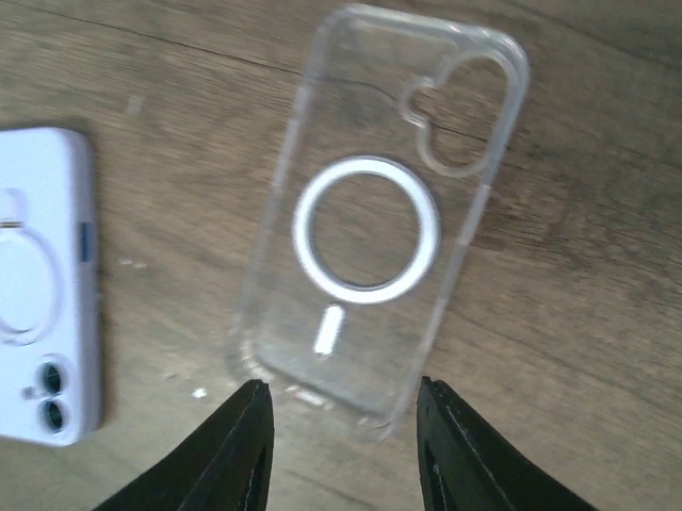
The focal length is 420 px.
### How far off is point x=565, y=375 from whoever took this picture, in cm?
About 14.4 cm.

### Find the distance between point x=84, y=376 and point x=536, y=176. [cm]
About 21.2 cm.

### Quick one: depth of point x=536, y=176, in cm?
About 14.3 cm.

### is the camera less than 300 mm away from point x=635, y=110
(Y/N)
Y.

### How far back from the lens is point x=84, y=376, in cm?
About 19.4 cm.

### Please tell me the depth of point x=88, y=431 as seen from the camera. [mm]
About 199 mm.

